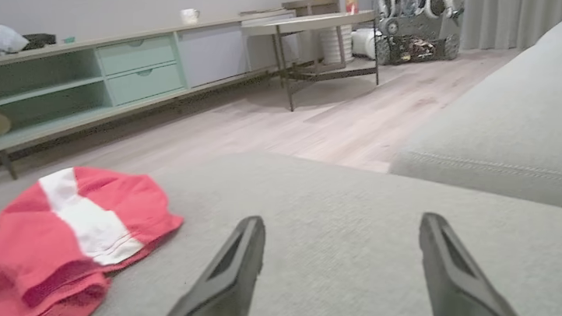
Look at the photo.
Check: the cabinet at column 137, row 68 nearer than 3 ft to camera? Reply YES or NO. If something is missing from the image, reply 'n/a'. NO
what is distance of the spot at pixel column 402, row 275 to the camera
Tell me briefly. 0.8 ft, roughly.
